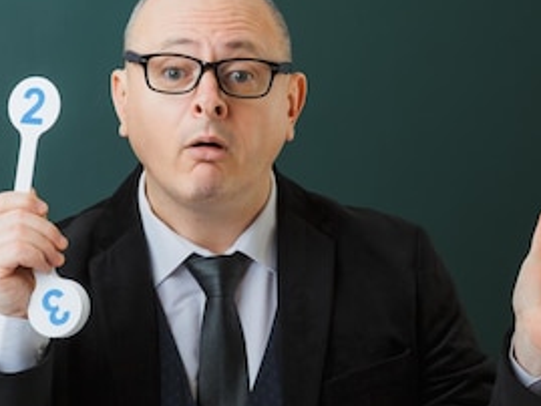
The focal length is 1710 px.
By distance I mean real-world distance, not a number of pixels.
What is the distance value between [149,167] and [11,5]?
2.50ft

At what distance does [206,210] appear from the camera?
2.23m

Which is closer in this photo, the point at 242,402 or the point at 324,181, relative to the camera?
the point at 242,402

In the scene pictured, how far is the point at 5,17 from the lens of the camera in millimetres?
2882

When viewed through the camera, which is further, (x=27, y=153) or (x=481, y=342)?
(x=481, y=342)

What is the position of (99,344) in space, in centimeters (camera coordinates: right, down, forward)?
(-22, 19, 222)

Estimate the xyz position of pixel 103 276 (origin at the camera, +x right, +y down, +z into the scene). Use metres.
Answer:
(-0.22, 0.10, 2.26)

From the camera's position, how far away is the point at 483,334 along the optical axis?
9.78ft

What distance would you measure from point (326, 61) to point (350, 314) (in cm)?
73

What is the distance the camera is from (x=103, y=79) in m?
2.90

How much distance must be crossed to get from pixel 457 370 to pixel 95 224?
1.77 ft

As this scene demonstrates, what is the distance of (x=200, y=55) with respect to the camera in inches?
87.2

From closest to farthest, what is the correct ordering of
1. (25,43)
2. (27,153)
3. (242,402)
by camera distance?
(27,153), (242,402), (25,43)

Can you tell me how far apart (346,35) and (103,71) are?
42 cm

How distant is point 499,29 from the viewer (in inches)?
118

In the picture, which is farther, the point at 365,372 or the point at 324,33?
the point at 324,33

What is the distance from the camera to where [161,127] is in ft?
7.17

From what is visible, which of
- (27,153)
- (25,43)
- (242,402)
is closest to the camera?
(27,153)

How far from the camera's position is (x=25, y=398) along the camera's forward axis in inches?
75.7

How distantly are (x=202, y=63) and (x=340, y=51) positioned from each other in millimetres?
787

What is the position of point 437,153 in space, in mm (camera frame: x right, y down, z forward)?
(288, -85, 2977)

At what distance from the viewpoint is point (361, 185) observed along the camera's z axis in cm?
295

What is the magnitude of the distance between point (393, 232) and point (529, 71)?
0.66 metres
